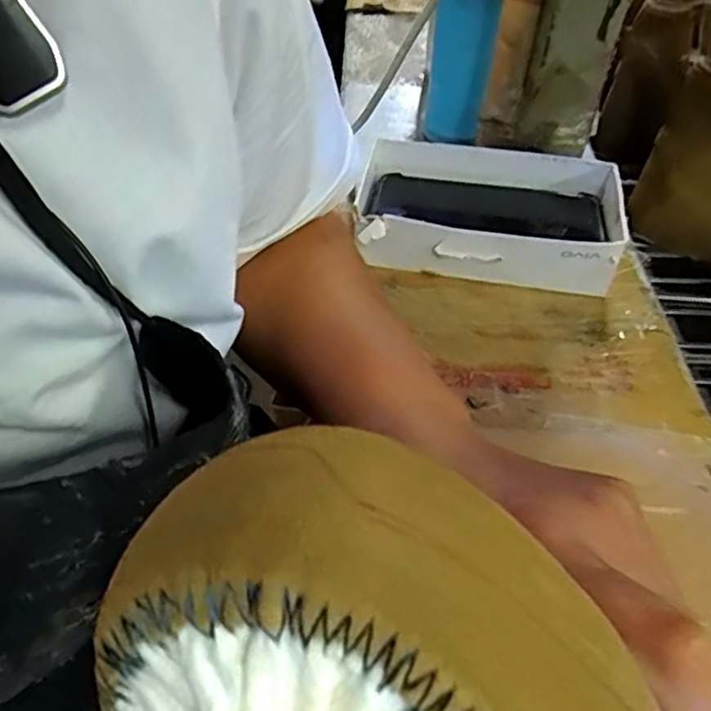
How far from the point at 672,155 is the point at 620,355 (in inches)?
7.90

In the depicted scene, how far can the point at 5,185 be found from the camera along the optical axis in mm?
178

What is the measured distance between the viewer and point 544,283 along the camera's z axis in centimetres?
46.4

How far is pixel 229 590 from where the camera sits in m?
0.085

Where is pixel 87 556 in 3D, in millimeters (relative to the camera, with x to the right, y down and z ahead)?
(-93, 70, 229)

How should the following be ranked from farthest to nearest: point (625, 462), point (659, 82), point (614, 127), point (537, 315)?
point (614, 127)
point (659, 82)
point (537, 315)
point (625, 462)

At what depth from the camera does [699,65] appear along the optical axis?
51.1 centimetres

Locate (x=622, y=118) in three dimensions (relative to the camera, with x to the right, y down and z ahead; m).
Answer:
(0.239, -0.213, 0.588)

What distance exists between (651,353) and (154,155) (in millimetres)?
348

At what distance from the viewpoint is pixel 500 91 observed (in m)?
0.488

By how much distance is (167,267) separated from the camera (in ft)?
0.710

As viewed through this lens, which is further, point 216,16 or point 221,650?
point 216,16

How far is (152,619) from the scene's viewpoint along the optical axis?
92 millimetres

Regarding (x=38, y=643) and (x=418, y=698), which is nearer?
(x=418, y=698)

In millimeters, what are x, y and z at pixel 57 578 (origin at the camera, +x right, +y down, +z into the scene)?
(-102, 76, 224)

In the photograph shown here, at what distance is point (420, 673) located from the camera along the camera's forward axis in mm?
81

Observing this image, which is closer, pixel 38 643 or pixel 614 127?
pixel 38 643

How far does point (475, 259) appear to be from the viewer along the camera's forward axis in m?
0.455

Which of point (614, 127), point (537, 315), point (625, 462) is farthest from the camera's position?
point (614, 127)

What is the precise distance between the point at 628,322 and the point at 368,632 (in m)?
0.419

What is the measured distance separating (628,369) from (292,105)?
0.273m

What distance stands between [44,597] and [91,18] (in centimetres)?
18.4

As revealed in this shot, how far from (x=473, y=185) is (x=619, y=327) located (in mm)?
156
